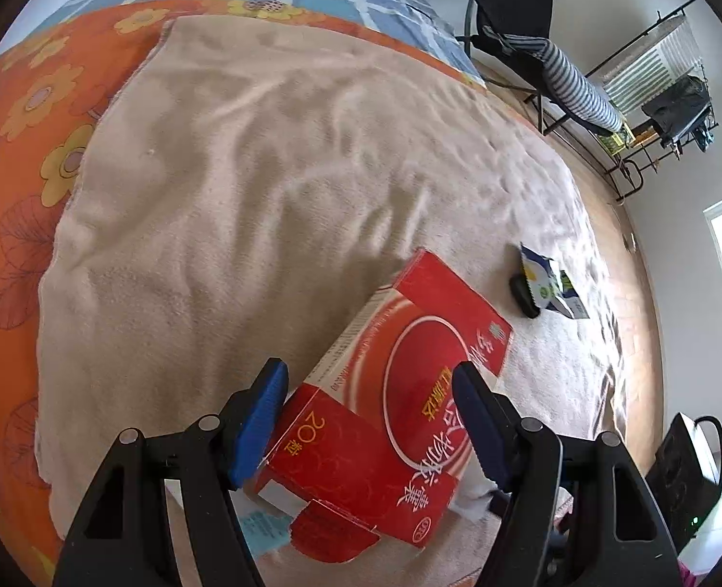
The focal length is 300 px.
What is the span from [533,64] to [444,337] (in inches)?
35.83

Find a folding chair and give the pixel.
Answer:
[549, 57]

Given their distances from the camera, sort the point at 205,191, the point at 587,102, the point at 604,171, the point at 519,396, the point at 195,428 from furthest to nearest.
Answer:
the point at 604,171, the point at 587,102, the point at 519,396, the point at 205,191, the point at 195,428

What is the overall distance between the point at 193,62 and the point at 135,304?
18.7 cm

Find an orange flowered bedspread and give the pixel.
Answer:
(30, 128)

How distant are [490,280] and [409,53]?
33.4 cm

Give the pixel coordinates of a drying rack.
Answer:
(665, 80)

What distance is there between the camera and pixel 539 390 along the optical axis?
0.687ft

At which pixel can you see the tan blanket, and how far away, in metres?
(269, 176), 0.153 metres

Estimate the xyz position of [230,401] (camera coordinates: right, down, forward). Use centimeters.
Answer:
(-4.1, 3.4, 8.3)

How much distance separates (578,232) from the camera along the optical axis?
1.095 feet

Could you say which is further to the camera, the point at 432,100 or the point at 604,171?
the point at 604,171

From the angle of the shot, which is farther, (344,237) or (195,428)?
(344,237)

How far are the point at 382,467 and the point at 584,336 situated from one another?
1.028 feet

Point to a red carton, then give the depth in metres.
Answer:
[391, 407], 0.112 metres

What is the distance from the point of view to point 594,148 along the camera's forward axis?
174.5cm

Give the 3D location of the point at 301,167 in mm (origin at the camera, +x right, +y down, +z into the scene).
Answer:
(-36, -75, 163)

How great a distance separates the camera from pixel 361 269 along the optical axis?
16.3 cm

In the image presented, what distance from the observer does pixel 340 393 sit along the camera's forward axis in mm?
108

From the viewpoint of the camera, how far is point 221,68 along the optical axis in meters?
0.15

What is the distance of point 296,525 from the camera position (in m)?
0.08

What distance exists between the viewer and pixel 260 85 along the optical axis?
16.5 cm
